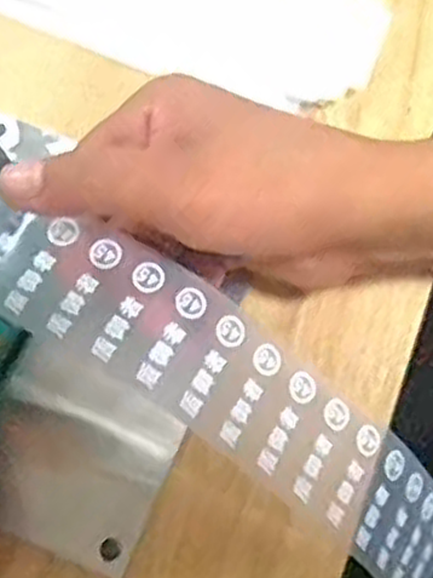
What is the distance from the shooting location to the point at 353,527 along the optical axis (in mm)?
291

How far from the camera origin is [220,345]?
27.7 cm

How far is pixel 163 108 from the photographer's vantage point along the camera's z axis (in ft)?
0.884

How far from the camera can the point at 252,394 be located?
0.916 ft

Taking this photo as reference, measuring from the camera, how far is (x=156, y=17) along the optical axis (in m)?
0.361

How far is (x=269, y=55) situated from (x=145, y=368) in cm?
15.7

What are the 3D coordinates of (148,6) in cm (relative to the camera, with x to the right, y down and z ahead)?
(-3.0, -12.4, 36.2)

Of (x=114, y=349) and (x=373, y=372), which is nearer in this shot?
(x=114, y=349)

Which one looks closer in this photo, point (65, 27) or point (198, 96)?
point (198, 96)

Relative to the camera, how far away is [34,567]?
29.4cm

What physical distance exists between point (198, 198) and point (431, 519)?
0.162m

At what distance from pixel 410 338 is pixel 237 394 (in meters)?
0.079

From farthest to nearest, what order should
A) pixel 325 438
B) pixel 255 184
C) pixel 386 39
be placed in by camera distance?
pixel 386 39 → pixel 325 438 → pixel 255 184

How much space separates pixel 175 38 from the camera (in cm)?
35.7

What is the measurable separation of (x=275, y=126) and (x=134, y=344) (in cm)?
8.2

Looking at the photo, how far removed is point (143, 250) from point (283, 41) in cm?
12.7

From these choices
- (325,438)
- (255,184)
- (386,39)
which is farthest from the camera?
(386,39)

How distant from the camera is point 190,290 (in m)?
0.279

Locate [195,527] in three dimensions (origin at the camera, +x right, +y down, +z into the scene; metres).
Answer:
(-0.007, 0.081, 0.294)

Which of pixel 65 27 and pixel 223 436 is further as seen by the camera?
pixel 65 27

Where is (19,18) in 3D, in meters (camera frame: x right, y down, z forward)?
(-0.087, -0.120, 0.367)

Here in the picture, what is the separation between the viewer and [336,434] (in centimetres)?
29.3
